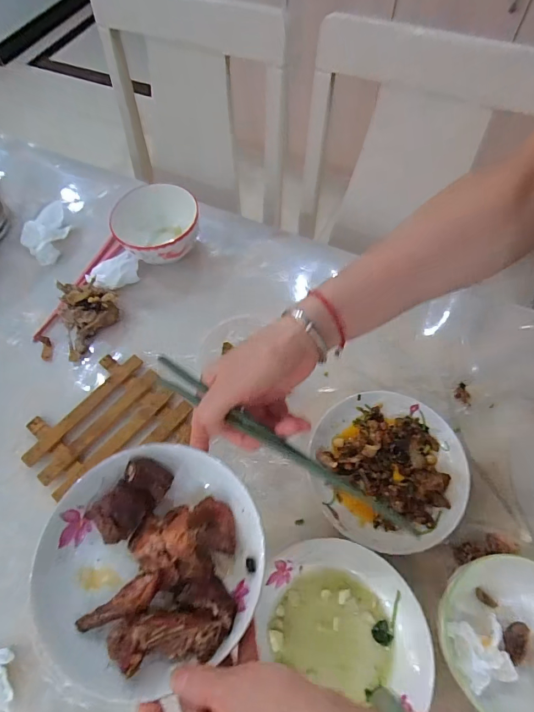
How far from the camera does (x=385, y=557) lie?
375 millimetres

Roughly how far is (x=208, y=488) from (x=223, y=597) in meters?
0.084

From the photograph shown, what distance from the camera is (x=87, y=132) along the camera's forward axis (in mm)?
1691

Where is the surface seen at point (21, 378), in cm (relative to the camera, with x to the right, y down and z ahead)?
(-33.3, 3.1, 52.5)

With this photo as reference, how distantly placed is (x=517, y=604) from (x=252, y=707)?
28.4cm

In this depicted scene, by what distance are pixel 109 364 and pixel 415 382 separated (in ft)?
1.302

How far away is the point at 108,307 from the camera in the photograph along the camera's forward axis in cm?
52.8

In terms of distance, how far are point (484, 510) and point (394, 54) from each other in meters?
0.577

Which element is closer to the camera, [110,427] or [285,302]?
[110,427]

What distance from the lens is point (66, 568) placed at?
0.994ft

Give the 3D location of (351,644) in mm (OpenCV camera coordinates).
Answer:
(79, 271, 364)

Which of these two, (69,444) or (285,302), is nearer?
(69,444)

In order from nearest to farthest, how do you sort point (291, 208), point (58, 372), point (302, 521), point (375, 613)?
1. point (375, 613)
2. point (302, 521)
3. point (58, 372)
4. point (291, 208)

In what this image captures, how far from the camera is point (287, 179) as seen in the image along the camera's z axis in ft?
5.528

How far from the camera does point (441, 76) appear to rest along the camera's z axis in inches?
20.28

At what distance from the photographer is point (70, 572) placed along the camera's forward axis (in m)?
0.303

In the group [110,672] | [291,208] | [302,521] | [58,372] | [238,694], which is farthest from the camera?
[291,208]

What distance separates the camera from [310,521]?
1.383 ft

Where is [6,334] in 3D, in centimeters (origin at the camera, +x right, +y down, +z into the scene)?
(-37.8, -3.1, 56.0)

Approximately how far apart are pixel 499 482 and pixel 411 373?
15.2cm

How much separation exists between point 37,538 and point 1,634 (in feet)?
0.284

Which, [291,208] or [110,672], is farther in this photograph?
[291,208]

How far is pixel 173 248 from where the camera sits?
0.532 metres
